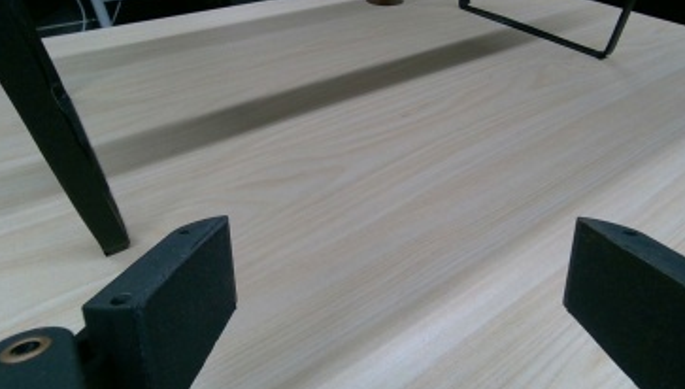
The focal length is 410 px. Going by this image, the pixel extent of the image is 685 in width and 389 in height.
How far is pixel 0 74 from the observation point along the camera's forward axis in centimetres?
13.5

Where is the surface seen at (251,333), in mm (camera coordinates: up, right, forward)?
(-54, -35, 159)

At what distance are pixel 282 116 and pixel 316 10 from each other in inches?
9.19

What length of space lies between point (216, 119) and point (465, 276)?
0.639ft

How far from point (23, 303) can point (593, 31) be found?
1.695 feet

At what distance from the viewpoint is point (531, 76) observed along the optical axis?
0.34 metres

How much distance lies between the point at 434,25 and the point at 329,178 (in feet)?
0.91

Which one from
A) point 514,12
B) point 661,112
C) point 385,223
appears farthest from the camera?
point 514,12

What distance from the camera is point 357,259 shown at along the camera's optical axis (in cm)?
18.7

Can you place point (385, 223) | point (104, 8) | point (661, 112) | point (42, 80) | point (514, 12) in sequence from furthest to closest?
point (104, 8)
point (514, 12)
point (661, 112)
point (385, 223)
point (42, 80)

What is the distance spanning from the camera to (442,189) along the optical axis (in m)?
0.23

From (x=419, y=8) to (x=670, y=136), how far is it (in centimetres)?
30.1

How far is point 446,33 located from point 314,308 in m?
0.34

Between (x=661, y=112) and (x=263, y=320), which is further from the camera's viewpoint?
(x=661, y=112)

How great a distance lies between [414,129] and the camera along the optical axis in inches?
10.77

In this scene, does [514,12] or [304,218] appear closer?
[304,218]

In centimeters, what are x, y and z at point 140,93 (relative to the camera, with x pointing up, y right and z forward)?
(7.4, -14.8, 31.0)

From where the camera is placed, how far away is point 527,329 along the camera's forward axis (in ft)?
0.52

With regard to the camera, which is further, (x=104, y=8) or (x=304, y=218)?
(x=104, y=8)

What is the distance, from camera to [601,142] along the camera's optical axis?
261 millimetres

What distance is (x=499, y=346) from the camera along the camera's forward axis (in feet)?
0.50

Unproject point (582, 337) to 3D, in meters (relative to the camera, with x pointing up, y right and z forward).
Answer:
(-0.056, 0.094, 0.153)

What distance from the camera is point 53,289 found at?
0.18m
